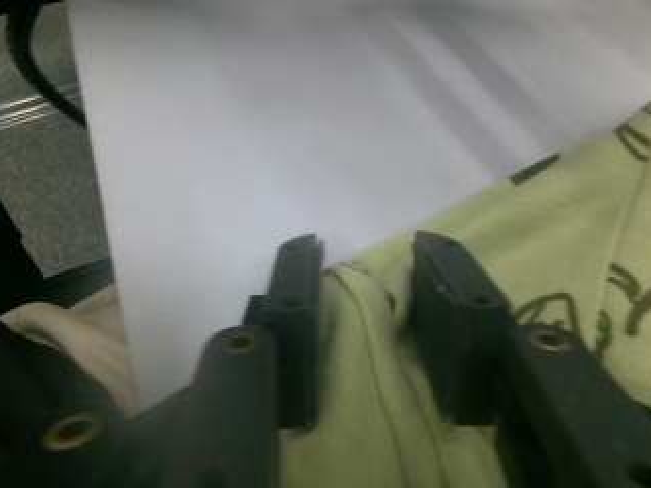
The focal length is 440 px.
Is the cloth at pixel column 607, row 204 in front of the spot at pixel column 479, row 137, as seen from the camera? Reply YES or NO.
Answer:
YES
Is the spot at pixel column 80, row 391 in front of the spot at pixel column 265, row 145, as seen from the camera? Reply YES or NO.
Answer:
NO
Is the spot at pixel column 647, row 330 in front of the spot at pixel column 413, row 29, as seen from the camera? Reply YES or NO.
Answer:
YES
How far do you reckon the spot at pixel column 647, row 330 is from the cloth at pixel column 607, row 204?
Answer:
The distance is about 3.1 centimetres.
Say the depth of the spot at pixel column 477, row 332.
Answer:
Depth: 6.9 centimetres.
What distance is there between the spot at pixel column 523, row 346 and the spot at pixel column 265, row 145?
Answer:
I'd say 10.8 centimetres.
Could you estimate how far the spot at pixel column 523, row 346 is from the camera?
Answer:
I'd say 6.4 centimetres.
